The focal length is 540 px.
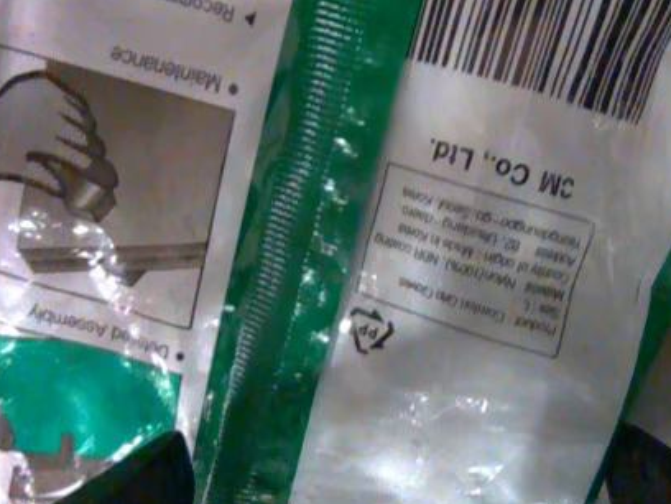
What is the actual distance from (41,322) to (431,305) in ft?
0.233

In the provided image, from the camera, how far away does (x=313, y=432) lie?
0.316ft

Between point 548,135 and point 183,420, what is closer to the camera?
point 548,135

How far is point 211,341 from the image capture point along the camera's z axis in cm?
10.0

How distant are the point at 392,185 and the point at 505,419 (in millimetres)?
43

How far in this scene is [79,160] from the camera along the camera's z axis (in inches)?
3.89

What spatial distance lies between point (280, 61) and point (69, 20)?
3.7 cm

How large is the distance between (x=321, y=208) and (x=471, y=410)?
0.042 m

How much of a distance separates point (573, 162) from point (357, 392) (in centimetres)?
5.2

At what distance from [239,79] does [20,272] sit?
0.053 metres

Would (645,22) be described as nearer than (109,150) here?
Yes

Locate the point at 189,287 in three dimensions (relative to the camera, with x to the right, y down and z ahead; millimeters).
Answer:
(-26, 6, 99)

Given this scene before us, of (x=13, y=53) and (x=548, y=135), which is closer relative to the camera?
(x=548, y=135)

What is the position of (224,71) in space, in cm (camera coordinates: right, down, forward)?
(-1.8, -2.9, 9.1)

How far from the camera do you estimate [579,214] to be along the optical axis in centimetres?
7.9

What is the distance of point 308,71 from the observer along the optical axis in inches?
3.44

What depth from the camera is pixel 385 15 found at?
0.272 ft

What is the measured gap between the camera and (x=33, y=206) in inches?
3.99

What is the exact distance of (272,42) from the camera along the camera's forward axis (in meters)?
0.088

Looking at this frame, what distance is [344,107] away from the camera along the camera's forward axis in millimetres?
87

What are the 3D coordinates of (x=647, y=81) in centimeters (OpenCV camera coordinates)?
(4.7, -2.6, 7.5)
